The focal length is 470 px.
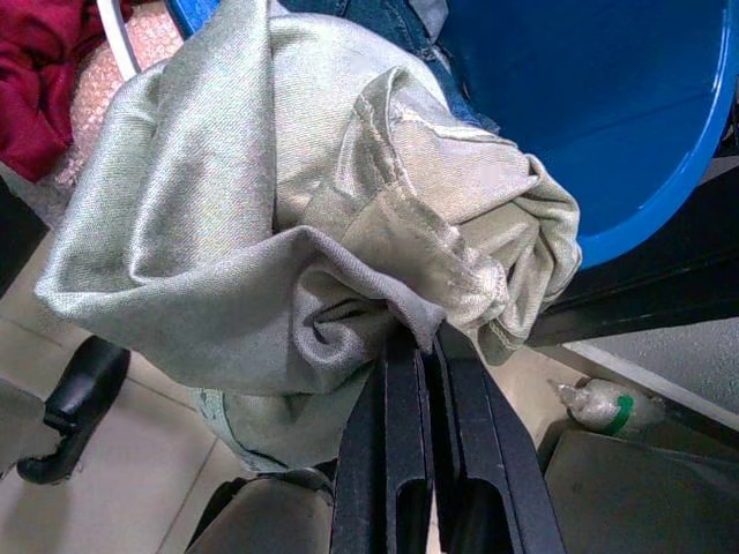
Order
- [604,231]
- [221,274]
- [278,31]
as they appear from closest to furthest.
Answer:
1. [221,274]
2. [278,31]
3. [604,231]

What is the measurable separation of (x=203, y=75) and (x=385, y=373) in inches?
3.19

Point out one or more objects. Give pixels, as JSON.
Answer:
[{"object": "crumpled grey-green garment", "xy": [313, 219]}]

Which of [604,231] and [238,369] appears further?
[604,231]

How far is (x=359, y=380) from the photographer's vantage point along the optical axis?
0.107m

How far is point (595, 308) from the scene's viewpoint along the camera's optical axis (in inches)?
21.93

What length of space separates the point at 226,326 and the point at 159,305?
0.015m

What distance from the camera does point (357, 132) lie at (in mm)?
115

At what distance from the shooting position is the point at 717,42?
0.265 m

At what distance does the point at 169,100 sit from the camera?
0.110 m

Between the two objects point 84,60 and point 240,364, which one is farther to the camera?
point 84,60

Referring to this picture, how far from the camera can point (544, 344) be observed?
670 mm

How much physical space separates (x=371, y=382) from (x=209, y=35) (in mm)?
95

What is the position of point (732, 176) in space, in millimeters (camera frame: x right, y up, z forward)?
(306, 82, 393)

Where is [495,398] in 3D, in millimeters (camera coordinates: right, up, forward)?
(22, -21, 80)

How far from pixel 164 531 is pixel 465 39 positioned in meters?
0.671

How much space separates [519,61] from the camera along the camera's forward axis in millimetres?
394

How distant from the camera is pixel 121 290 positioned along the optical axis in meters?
0.102
